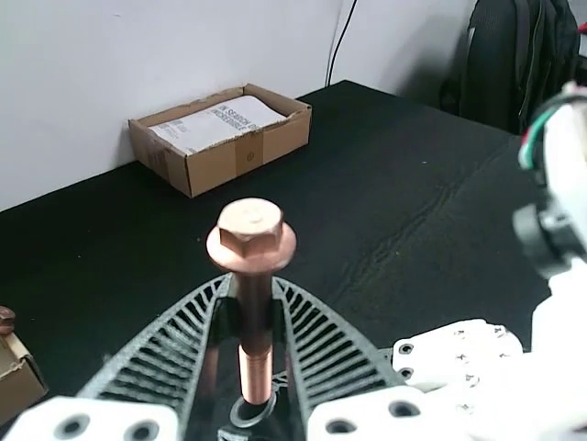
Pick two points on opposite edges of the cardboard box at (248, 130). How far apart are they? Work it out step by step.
Physical span ≈ 20.4 cm
Endpoints: (143, 164), (311, 110)
Span in pixels = √((311 − 143)² + (164 − 110)²) = 176 px
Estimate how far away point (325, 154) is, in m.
0.517
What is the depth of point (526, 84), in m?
0.832
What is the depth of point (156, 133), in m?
0.428
